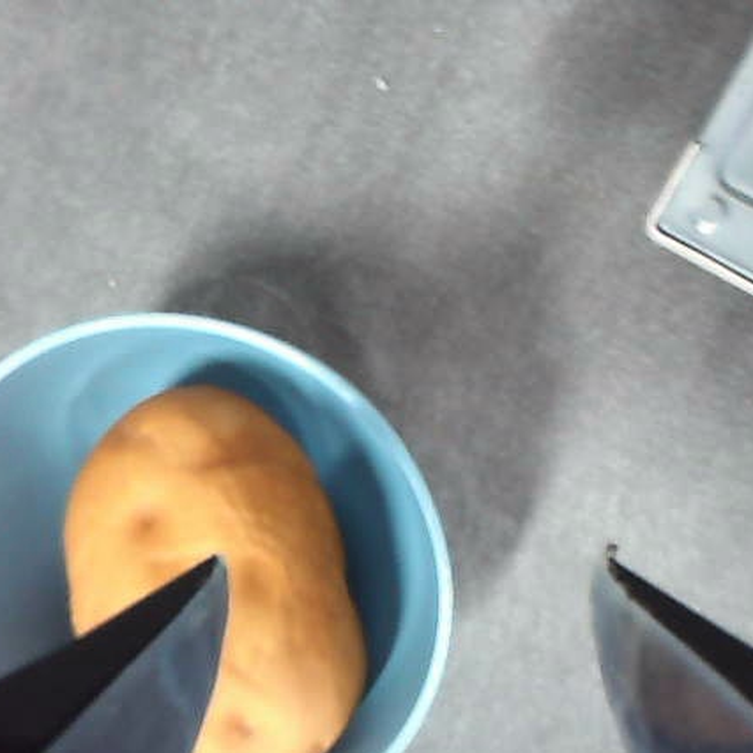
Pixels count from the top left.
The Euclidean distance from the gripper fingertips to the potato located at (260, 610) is 45 millimeters.
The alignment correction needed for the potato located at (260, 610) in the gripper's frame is 32 millimeters to the left and 22 millimeters down.
